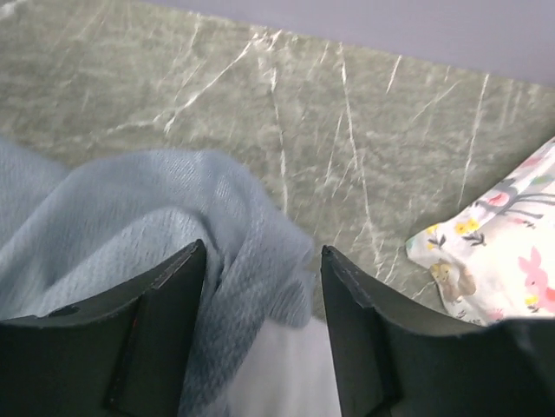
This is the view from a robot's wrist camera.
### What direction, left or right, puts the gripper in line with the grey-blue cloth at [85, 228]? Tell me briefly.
The grey-blue cloth at [85, 228] lies to the gripper's left.

